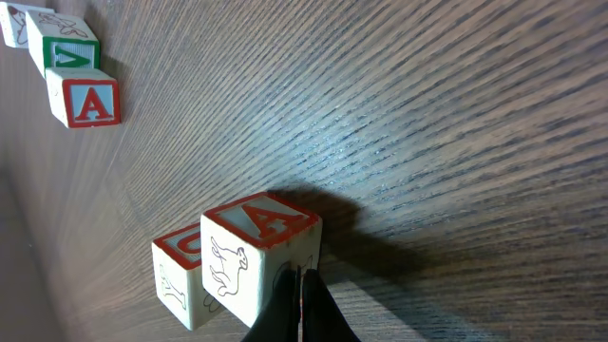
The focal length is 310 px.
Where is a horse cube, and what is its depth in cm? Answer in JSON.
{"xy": [64, 43], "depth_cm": 18.4}
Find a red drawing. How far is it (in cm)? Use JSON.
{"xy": [51, 19], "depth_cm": 18.9}
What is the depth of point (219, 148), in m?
0.14
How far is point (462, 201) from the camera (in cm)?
7.7
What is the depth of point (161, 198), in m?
0.19
